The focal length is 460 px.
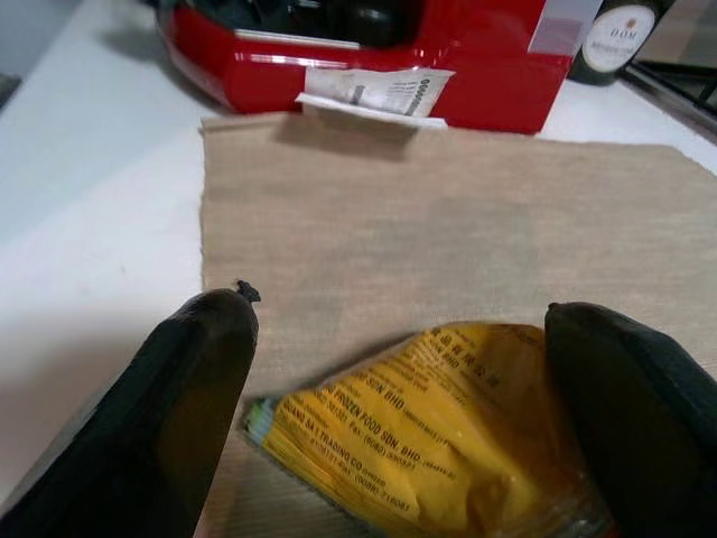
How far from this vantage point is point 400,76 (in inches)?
9.28

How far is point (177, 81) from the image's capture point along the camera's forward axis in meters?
0.277

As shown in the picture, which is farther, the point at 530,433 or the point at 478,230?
the point at 478,230

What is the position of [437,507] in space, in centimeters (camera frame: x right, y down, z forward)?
(1.5, 4.7, 8.9)

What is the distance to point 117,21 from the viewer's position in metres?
0.327

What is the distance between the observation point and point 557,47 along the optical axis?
25.4 centimetres

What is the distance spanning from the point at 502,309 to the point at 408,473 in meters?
0.106

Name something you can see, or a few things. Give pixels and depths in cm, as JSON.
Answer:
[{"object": "yellow snack packet", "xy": [448, 448], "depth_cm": 9.2}]

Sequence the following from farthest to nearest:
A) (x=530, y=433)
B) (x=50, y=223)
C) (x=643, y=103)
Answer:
1. (x=643, y=103)
2. (x=50, y=223)
3. (x=530, y=433)

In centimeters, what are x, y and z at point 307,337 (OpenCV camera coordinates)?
(-1.9, 2.4, 15.7)

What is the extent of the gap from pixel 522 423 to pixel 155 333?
7.0cm

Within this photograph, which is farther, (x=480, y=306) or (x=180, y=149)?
(x=180, y=149)

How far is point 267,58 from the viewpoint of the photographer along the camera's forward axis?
0.772 ft

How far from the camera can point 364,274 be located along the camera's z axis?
0.185m

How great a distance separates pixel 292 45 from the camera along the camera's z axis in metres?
0.237

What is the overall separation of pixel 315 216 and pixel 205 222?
0.047 meters

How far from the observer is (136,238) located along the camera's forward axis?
7.12 inches

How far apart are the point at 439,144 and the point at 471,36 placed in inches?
2.32
